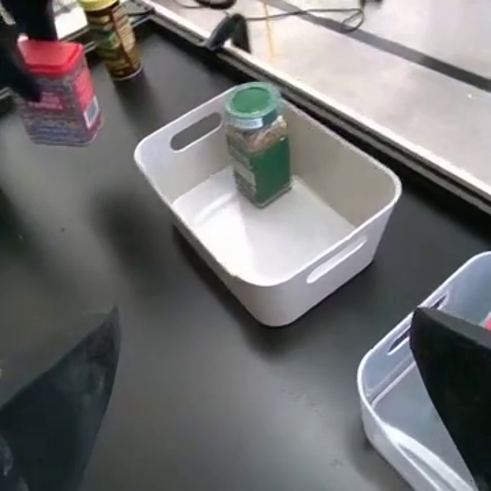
Lateral alignment with the white bin at pixel (283,251): which direction should the gripper move?
=> right
Is the red lid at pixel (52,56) to the right of the white bin at pixel (283,251) or to the left of it, in the image?
=> left
For the green-lidded jar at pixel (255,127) to end up at the red lid, does it shift right or left?
=> left
